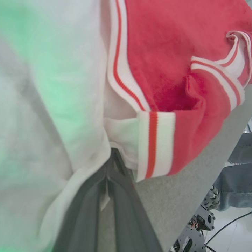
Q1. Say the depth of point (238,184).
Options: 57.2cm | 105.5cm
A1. 57.2cm

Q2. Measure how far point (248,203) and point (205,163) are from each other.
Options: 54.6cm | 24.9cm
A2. 54.6cm

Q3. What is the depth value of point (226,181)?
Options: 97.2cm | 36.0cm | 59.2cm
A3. 59.2cm

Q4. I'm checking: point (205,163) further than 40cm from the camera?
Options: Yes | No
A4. No

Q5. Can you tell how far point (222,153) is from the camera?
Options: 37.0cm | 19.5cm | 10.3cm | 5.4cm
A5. 19.5cm

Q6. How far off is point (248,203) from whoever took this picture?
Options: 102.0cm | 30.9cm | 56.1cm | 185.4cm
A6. 56.1cm

